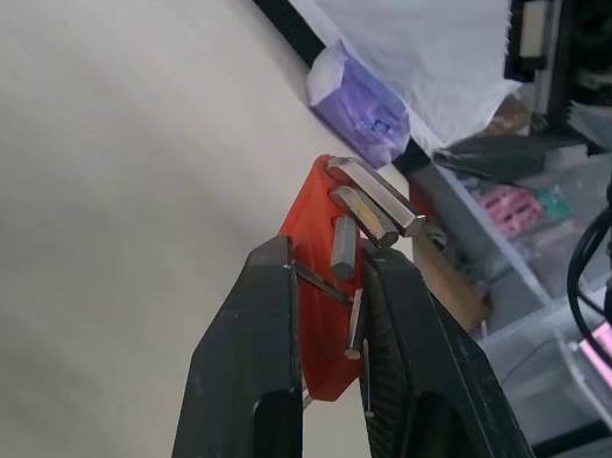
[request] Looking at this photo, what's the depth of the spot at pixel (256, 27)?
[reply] Approx. 0.522 metres
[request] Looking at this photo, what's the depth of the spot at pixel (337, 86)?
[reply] Approx. 0.497 metres
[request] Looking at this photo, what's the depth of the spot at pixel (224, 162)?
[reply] Approx. 0.271 metres
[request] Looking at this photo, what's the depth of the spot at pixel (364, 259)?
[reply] Approx. 0.087 metres
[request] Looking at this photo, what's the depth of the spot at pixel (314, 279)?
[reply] Approx. 0.091 metres
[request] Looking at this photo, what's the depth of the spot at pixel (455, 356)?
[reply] Approx. 0.067 metres
